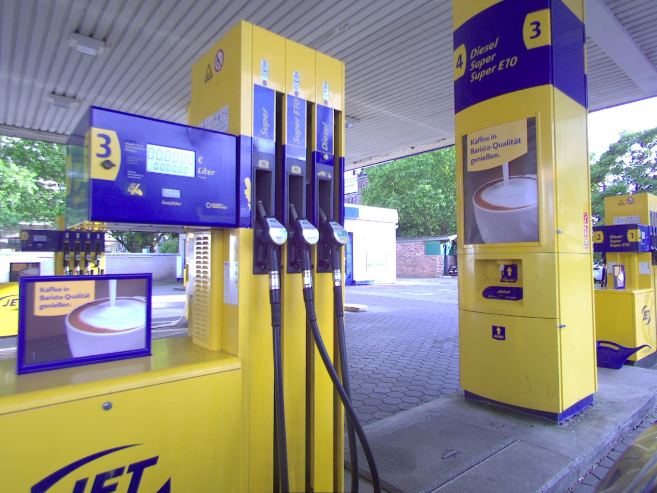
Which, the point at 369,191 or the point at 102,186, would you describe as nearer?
the point at 102,186

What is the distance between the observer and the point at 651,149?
24847mm

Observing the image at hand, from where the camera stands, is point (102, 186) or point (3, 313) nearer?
point (102, 186)

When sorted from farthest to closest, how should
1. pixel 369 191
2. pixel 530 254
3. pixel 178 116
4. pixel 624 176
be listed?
1. pixel 369 191
2. pixel 624 176
3. pixel 530 254
4. pixel 178 116

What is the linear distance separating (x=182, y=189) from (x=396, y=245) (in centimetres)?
2481

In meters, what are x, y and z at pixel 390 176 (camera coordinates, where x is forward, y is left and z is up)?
(40.52, -6.11, 6.70)

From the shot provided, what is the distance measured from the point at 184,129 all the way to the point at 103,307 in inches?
285

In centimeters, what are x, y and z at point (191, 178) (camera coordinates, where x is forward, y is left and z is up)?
(151, 51, 25)

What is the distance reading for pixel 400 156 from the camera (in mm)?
13016

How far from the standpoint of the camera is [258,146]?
1697mm

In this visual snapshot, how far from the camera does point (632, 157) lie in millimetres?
24798

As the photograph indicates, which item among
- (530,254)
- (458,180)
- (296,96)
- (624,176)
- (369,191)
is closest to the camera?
(296,96)

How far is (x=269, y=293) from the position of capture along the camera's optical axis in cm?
1798

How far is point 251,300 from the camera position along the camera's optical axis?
14.2 meters

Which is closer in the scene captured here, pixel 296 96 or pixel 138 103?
pixel 138 103

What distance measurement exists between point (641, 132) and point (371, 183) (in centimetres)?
2620

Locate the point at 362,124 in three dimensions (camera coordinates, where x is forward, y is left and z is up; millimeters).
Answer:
(1811, -150, 523)

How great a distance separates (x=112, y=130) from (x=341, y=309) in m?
10.2

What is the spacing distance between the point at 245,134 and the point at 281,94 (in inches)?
8.1

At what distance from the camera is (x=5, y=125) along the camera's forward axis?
10197 millimetres

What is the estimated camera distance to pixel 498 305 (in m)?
14.0

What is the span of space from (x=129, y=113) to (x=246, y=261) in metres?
21.0

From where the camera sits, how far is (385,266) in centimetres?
2520
